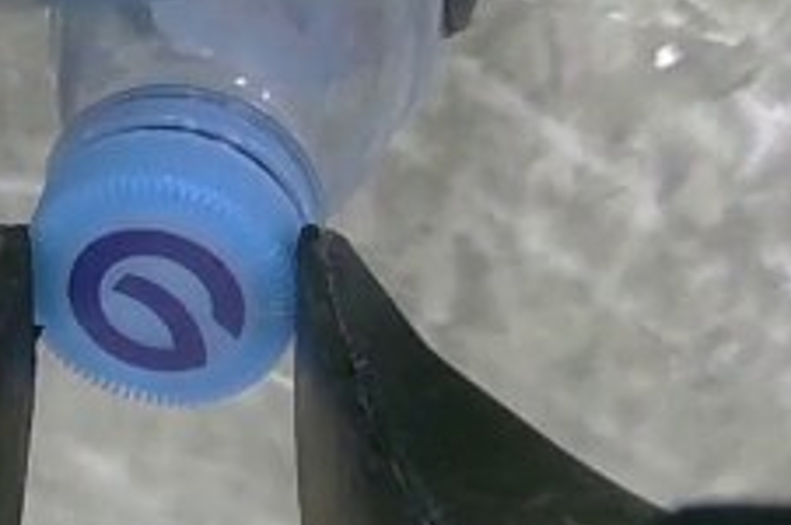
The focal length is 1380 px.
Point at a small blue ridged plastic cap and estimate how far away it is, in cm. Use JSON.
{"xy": [180, 197], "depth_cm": 13.9}
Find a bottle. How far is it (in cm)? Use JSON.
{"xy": [229, 110], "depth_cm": 15.6}
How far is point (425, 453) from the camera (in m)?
0.085
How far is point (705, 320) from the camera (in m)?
0.407
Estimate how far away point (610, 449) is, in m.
0.414
